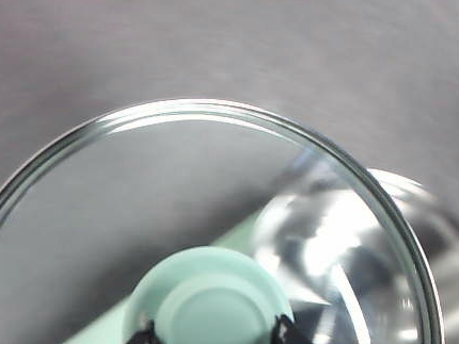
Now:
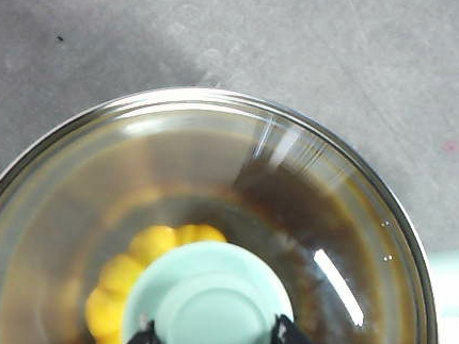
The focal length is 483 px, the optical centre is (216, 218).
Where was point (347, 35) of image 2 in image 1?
[437, 157]
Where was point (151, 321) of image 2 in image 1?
moved
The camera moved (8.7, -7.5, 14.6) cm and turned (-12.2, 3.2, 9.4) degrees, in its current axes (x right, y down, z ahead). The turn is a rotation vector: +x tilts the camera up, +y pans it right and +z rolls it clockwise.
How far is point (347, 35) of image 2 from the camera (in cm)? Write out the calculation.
Match in image 1: (437, 157)
Lens distortion: small
Without the rotation = (437, 157) rotated by (12.2, -3.2, -9.4) degrees = (395, 16)
Parallax in x = 395 − 347 = 48 px
Pixels from centre = 395 − 216 = 179 px
Depth = (focal length × move right − pixels from centre × move ahead) ÷ parallax = (483 × 8.7 − 179 × 14.6) ÷ 48 = (4202.1 − 2613.4) ÷ 48 = 1588.7 ÷ 48 = 33.1 cm
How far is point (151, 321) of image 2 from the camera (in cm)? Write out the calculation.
Match in image 1: it moved, so can't triangulate
Depth ≈ 12.0 cm
